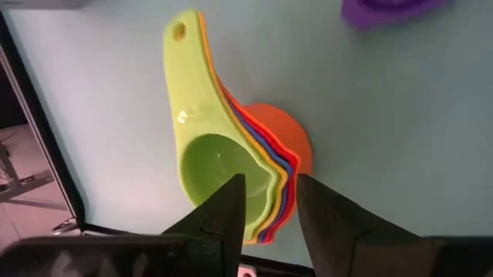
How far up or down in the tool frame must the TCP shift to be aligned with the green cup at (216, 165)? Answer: Move 0.9 inches down.
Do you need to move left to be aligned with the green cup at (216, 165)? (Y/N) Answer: Y
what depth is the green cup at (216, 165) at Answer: Its depth is about 7.0 inches.
